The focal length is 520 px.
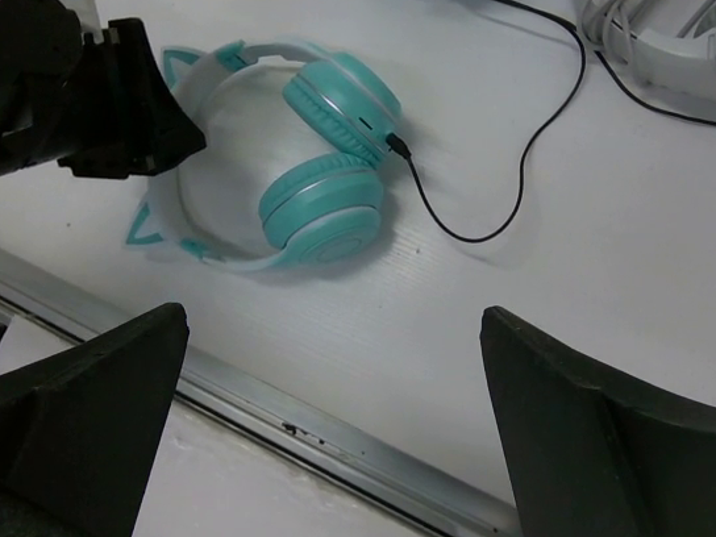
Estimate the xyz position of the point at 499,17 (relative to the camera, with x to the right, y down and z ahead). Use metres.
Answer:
(0.107, -0.190, 0.384)

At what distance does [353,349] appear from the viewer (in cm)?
38.2

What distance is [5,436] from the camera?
0.240 ft

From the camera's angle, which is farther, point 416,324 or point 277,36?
point 277,36

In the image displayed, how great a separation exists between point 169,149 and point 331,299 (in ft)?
0.530

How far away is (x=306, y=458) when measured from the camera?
381mm

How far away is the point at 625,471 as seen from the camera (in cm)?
7.2

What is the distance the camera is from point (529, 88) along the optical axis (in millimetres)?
375

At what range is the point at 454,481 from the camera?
36.0 centimetres

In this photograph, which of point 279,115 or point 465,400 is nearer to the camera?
point 465,400

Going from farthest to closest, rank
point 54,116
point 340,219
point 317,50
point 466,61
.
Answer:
1. point 466,61
2. point 317,50
3. point 340,219
4. point 54,116

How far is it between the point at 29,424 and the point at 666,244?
374mm

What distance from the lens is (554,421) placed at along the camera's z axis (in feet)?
0.316

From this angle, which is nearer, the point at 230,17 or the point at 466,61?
the point at 466,61

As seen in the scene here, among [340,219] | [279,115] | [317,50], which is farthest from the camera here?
[279,115]

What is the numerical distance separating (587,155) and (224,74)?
284 mm

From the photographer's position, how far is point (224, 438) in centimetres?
38.9

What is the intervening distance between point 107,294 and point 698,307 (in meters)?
0.442

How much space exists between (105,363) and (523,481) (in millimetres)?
92

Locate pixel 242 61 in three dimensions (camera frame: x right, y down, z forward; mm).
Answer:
(-91, -163, 399)

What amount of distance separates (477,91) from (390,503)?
0.997 ft

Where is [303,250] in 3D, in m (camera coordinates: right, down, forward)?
(-0.036, -0.012, 0.343)

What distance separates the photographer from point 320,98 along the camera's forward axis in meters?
0.330
